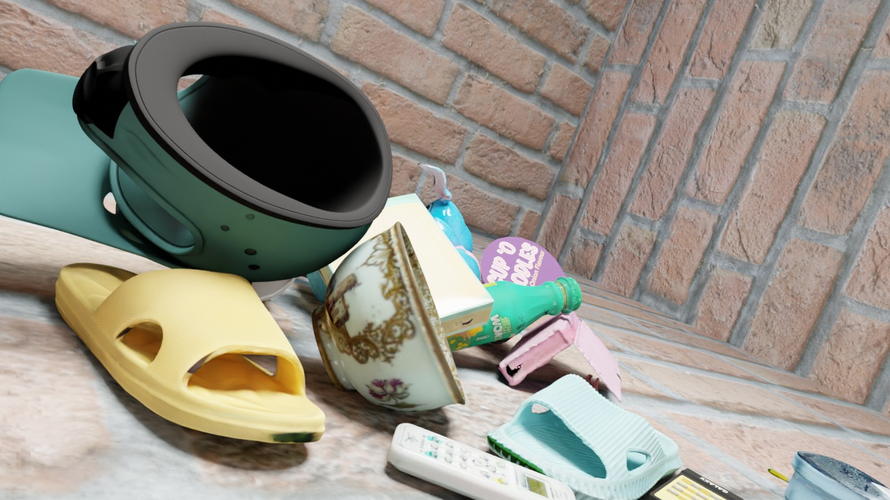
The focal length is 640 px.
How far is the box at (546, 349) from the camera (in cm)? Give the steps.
Edges: (499, 363), (620, 380)
Real size ≈ 15.7 cm
Size in the image = √((620 − 499)² + (380 − 363)²) = 122 px
Depth = focal length × real size ÷ size in the image = 640 × 15.7 ÷ 122 = 82.4 cm
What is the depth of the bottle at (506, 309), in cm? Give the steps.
Edges: (448, 336), (575, 310)
Real size ≈ 15.2 cm
Size in the image = √((575 − 448)² + (336 − 310)²) = 130 px
Depth = focal length × real size ÷ size in the image = 640 × 15.2 ÷ 130 = 74.8 cm
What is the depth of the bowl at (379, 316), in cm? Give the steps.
Edges: (361, 243), (421, 411)
Real size ≈ 14.8 cm
Size in the image = √((421 − 361)² + (411 − 243)²) = 178 px
Depth = focal length × real size ÷ size in the image = 640 × 14.8 ÷ 178 = 53.2 cm
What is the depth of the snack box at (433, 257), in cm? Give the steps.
Edges: (380, 212), (485, 323)
Real size ≈ 16.5 cm
Size in the image = √((485 − 380)² + (323 − 212)²) = 153 px
Depth = focal length × real size ÷ size in the image = 640 × 16.5 ÷ 153 = 69.0 cm
